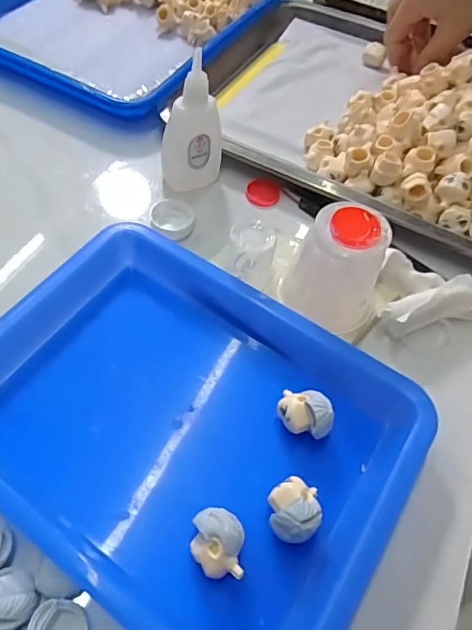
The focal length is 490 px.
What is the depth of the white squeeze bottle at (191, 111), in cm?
34.1
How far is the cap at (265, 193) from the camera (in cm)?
36.8
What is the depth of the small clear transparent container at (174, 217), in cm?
34.6
